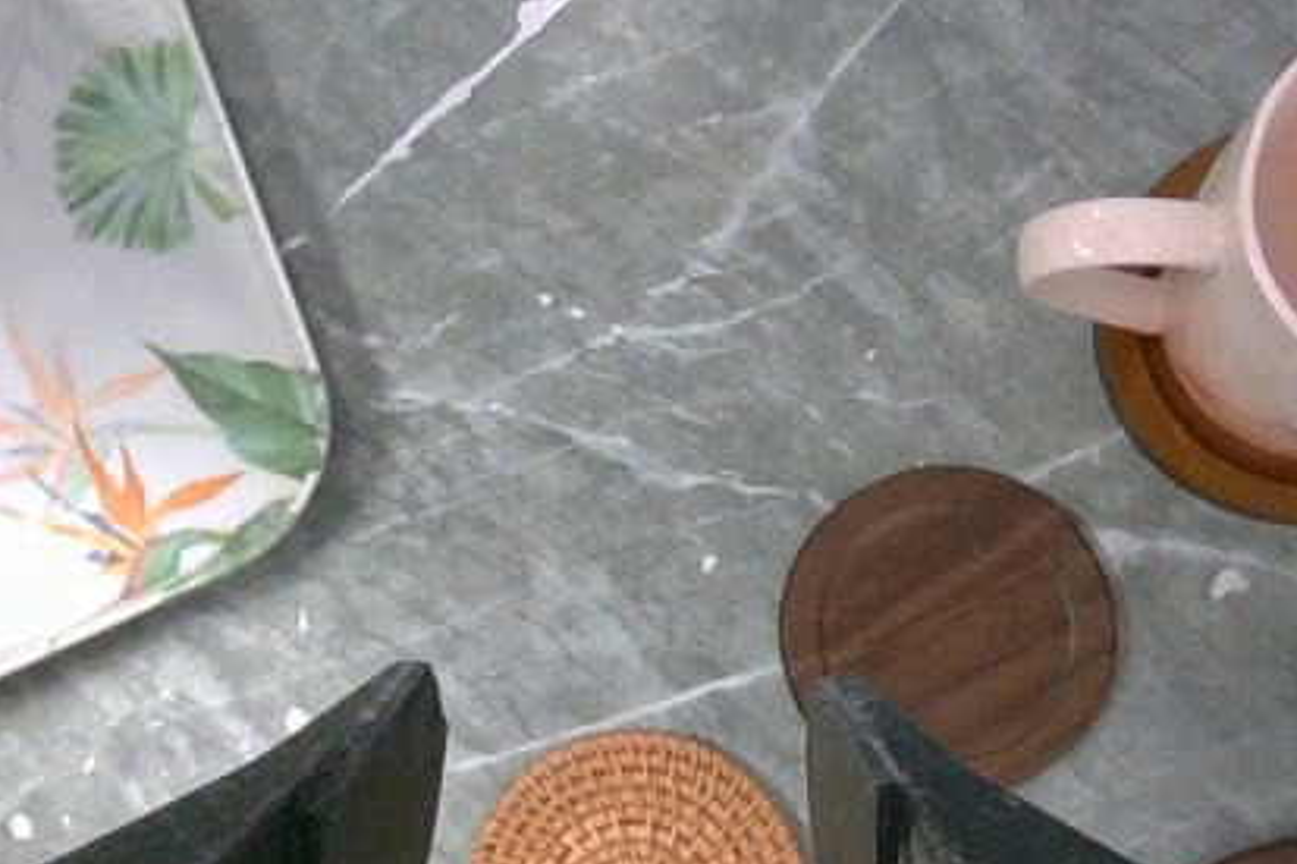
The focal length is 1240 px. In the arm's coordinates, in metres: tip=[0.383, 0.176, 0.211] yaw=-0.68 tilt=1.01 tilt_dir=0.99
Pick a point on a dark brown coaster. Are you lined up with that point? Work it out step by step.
Dark brown coaster: at (1257, 485)
Where the gripper would land if lowered straight down: (770, 688)
Gap right in the picture ~ 0.129 m
Gap up in the picture ~ 0.053 m
Picture right, in the arm's axes = (cos(yaw), sin(yaw)) = (cos(-0.68), sin(-0.68)) = (0.778, -0.629)
Picture up, in the arm's axes = (-sin(yaw), cos(yaw)) = (0.629, 0.778)
Move = gap right * picture right + gap up * picture up = 0.129 * (0.778, -0.629) + 0.053 * (0.629, 0.778) = (0.134, -0.040) m
New position = tip + move = (0.383, 0.176) + (0.134, -0.040) = (0.517, 0.136) m
Length of the move = sqrt(0.134**2 + (-0.040)**2) = 0.140 m
Lined up (within 0.02 m)? 0.140 >= 0.02, so no
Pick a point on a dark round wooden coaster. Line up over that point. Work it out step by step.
Dark round wooden coaster: at (943, 582)
Where the gripper would land if lowered straight down: (770, 688)
Gap right in the picture ~ 0.048 m
Gap up in the picture ~ 0.028 m
Picture right, in the arm's axes = (cos(yaw), sin(yaw)) = (cos(-0.68), sin(-0.68)) = (0.778, -0.629)
Picture up, in the arm's axes = (-sin(yaw), cos(yaw)) = (0.629, 0.778)
Move = gap right * picture right + gap up * picture up = 0.048 * (0.778, -0.629) + 0.028 * (0.629, 0.778) = (0.055, -0.008) m
New position = tip + move = (0.383, 0.176) + (0.055, -0.008) = (0.438, 0.168) m
Length of the move = sqrt(0.055**2 + (-0.008)**2) = 0.056 m
Lined up before moving (within 0.02 m)? 0.056 >= 0.02, so no
